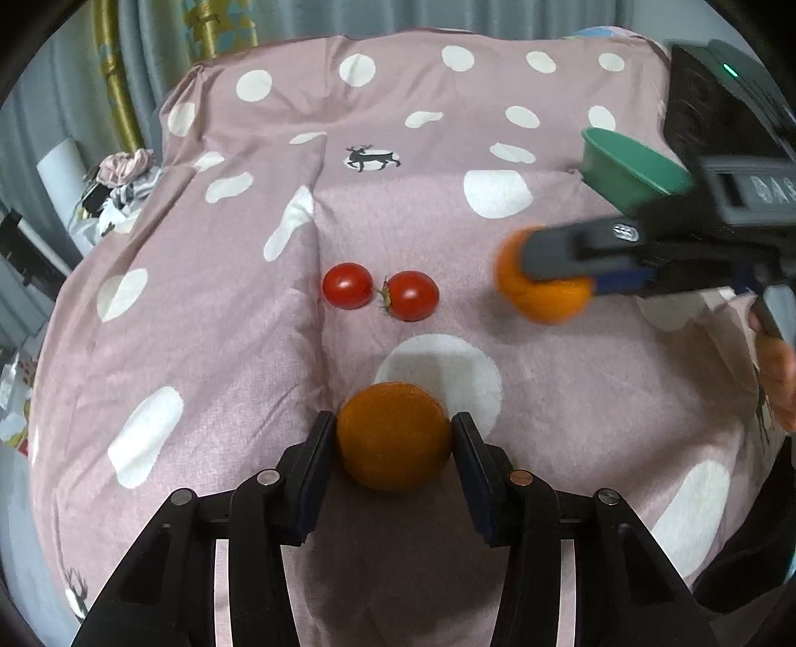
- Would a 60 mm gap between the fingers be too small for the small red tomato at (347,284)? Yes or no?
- No.
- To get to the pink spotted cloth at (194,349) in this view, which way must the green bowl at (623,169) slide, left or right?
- Left.
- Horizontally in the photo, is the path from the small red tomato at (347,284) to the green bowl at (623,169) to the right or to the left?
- Right.
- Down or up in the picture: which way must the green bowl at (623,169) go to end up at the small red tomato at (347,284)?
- Down.
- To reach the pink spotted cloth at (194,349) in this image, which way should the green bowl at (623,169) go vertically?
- Down.
